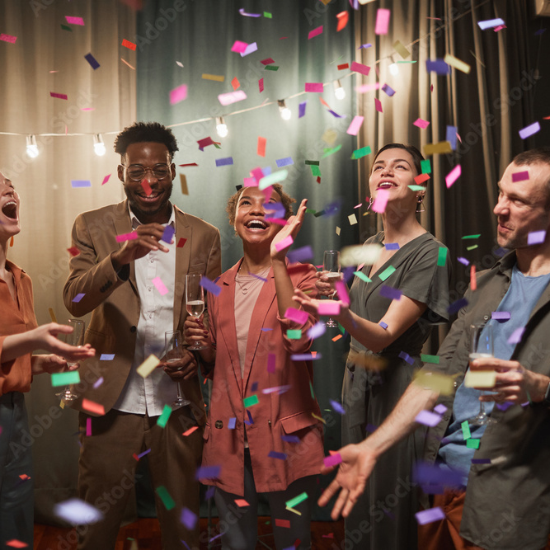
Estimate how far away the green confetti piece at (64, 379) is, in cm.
205.1
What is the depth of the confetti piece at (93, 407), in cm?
221.5
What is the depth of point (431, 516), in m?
1.779
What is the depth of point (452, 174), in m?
3.556
